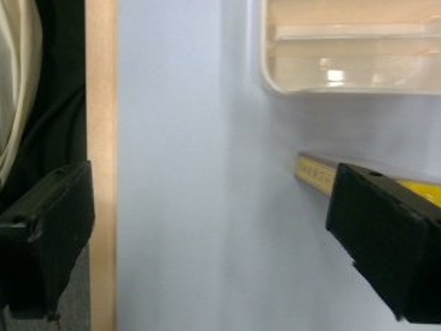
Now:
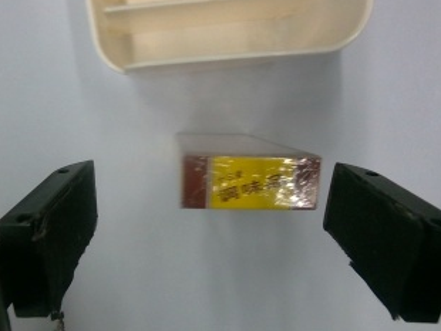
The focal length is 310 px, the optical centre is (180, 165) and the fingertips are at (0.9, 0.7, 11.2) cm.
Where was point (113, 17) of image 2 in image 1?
[279, 43]
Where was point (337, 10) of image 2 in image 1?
out of view
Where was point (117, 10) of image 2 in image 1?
[293, 39]
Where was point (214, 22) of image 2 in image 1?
[358, 55]
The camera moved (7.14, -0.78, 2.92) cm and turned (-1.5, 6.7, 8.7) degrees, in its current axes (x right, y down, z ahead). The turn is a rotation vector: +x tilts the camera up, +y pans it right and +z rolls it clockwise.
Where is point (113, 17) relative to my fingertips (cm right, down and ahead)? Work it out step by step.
Same point in image 1: (279, 43)
Lens distortion: small
With the camera's turn undone = (279, 43) rotated by (1.5, -6.7, -8.7) degrees = (222, 26)
Disparity in x = 222 - 113 = 109 px
Pixels from centre = 222 - 180 = 42 px
Depth = (focal length × move right - pixels from centre × move ahead) / disparity = (310 × 7.14 - 42 × 2.92) / 109 = (2213.4 - 122.64) / 109 = 2090.76 / 109 = 19.2 cm
Right of the camera = (x - centre x) × depth / focal length = (113 - 180) × 19.2 / 310 = -4.1 cm
Down from the camera = (y - centre y) × depth / focal length = (17 - 165) × 19.2 / 310 = -9.2 cm
From the fingertips = (right, down, depth) - fingertips = (-4.1, -9.2, 19.2) - (0.9, 0.7, 11.2) = (-5.0, -9.9, 8.0) cm
Between the fingers? no
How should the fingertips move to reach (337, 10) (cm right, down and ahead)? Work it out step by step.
Same point in image 1: out of view, so can't triangulate
Estimated depth ≈ 16.5 cm
Right of the camera ≈ 8.5 cm
Down from the camera ≈ -8.4 cm
From the fingertips = (right, down, depth) - fingertips = (8.5, -8.4, 16.5) - (0.9, 0.7, 11.2) = (7.6, -9.1, 5.3) cm
Between the fingers? no
